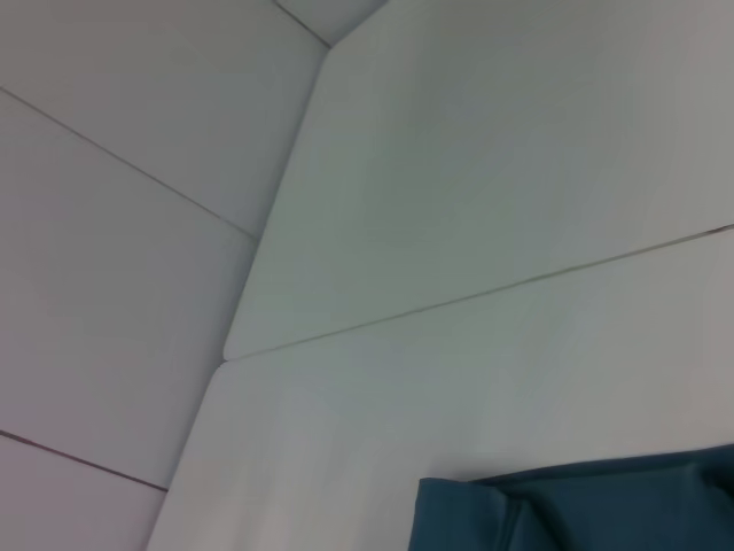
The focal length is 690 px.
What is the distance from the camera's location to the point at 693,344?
1.357ft

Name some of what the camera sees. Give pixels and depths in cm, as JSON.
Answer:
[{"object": "shirt", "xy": [572, 514], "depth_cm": 41.8}]

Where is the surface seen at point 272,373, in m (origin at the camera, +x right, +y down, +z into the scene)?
(-0.121, 0.113, 0.826)

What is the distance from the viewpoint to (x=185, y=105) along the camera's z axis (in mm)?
1038

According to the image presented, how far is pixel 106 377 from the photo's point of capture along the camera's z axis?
2.938 ft

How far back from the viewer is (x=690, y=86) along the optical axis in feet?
1.681

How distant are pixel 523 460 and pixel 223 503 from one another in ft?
1.393

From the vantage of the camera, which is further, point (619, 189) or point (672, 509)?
point (619, 189)

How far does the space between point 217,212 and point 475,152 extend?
1.565 ft

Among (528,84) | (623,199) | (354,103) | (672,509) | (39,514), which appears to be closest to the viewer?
(672,509)

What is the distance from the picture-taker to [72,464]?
85.2 cm

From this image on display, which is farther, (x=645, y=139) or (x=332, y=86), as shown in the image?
(x=332, y=86)

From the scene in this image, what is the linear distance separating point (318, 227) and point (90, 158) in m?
0.320

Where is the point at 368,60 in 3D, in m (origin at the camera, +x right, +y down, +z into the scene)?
(-0.008, -0.328, 1.048)

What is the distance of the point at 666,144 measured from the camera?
50.4 cm

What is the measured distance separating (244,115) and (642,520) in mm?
885

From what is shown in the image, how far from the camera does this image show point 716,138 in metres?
0.472

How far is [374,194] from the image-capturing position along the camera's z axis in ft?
2.732
